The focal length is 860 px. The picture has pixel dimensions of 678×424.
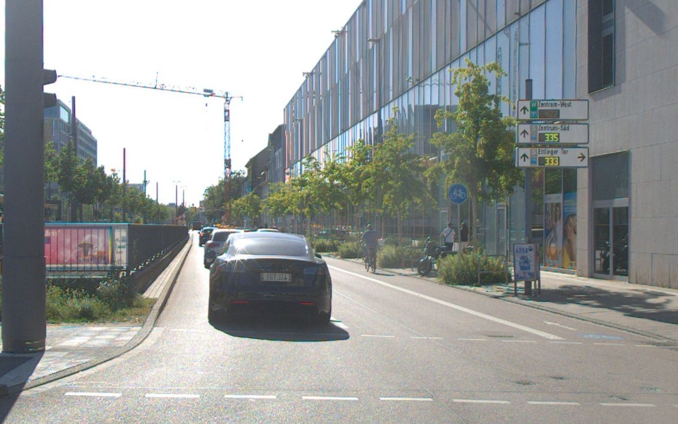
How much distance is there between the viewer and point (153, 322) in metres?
13.1

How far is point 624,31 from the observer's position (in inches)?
979

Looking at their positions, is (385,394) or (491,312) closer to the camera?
(385,394)

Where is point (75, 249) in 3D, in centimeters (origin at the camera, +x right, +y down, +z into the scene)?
(-515, 71, 1651)

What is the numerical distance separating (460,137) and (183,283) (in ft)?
32.4

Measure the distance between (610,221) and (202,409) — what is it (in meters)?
20.7

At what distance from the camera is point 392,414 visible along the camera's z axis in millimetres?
7089

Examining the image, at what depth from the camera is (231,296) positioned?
1236cm

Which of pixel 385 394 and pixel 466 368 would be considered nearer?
pixel 385 394

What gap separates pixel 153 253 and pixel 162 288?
4565 millimetres

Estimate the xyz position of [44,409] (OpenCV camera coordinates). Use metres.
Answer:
(-2.40, 1.53, 6.83)

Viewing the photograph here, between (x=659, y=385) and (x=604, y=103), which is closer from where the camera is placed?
(x=659, y=385)

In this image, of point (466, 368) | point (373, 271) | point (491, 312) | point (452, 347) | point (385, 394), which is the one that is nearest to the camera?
point (385, 394)

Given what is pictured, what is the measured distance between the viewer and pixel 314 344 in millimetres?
12305

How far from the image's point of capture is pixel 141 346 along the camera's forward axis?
1060cm

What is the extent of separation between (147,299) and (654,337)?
898 centimetres

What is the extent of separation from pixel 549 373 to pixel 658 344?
14.9 feet

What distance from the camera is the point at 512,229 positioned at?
34.2 meters

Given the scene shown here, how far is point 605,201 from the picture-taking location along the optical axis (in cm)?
2598

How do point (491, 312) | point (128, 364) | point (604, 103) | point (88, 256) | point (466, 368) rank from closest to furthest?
point (128, 364) → point (466, 368) → point (88, 256) → point (491, 312) → point (604, 103)

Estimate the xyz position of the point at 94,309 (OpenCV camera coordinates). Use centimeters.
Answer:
(-403, 152, 1391)

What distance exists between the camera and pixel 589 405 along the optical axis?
7858 mm

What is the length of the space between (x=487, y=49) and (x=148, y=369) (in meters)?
30.4
